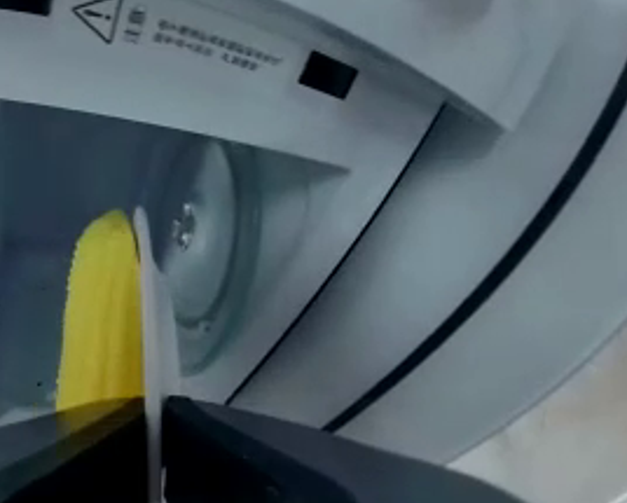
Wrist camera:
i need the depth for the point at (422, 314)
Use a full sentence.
The point at (422, 314) appears at a camera distance of 197 millimeters.

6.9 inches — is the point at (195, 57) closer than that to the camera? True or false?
True.

